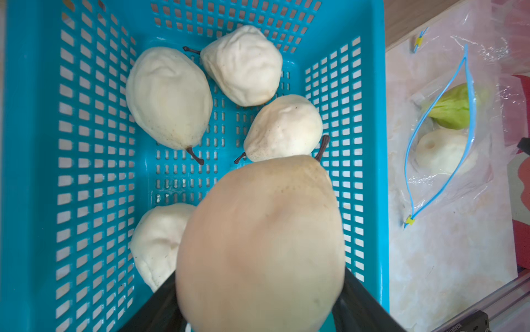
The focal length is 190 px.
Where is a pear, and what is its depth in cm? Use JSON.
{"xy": [260, 271], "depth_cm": 6.1}
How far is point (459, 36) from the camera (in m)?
0.381
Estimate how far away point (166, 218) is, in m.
0.161
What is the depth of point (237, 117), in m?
0.237
